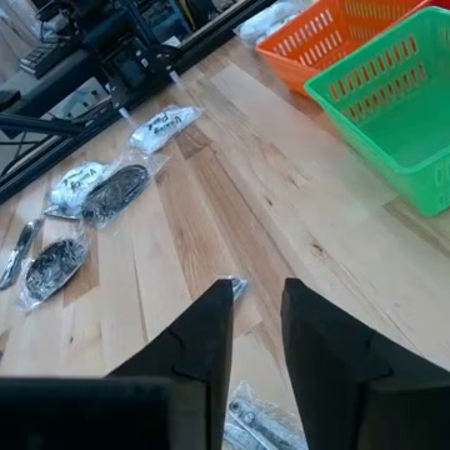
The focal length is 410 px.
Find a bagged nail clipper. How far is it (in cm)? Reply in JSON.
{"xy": [150, 136], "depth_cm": 53.5}
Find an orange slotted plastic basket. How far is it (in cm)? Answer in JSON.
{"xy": [339, 24], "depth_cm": 45.6}
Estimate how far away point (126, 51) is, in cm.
67.4
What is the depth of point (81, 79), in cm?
102.9
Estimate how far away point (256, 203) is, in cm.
35.8
